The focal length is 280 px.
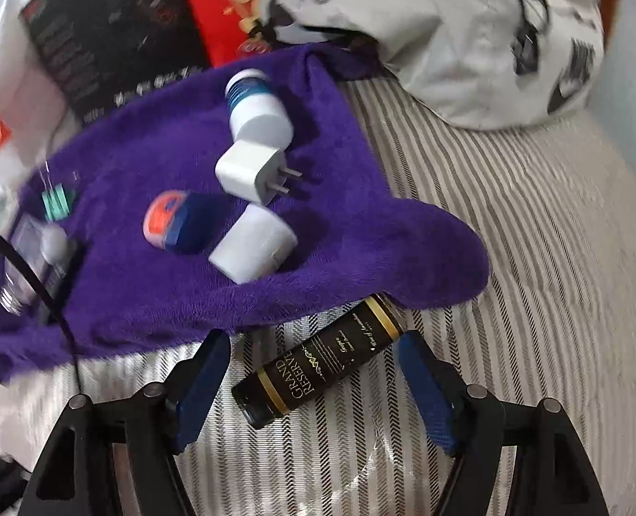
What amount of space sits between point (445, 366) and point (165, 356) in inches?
5.14

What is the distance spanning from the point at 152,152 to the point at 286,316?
19.2cm

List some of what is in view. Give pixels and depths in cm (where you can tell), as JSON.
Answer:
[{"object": "white cap", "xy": [252, 244], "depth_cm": 11.3}, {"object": "purple towel", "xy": [355, 250]}, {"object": "grey bag", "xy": [469, 25]}, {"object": "white plug adapter", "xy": [249, 171], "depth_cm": 13.4}]

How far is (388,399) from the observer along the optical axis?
0.355 feet

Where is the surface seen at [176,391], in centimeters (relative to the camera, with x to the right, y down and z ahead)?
(-4.2, 4.0, 6.9)

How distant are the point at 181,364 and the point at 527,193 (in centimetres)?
21.3

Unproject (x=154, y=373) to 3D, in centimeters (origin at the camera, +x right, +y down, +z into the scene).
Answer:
(-8.6, 6.1, 12.2)

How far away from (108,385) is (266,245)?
130 millimetres

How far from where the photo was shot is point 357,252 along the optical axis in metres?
0.10

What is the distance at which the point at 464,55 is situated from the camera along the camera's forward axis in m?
0.12

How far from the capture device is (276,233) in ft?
0.38

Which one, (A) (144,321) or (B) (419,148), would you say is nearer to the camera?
(A) (144,321)

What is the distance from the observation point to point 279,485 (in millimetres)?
94

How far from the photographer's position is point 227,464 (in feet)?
0.33

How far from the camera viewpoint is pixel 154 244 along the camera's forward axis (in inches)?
5.56

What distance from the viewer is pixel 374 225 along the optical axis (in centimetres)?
10.7

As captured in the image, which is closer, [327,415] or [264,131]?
[327,415]

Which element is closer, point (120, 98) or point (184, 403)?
point (184, 403)
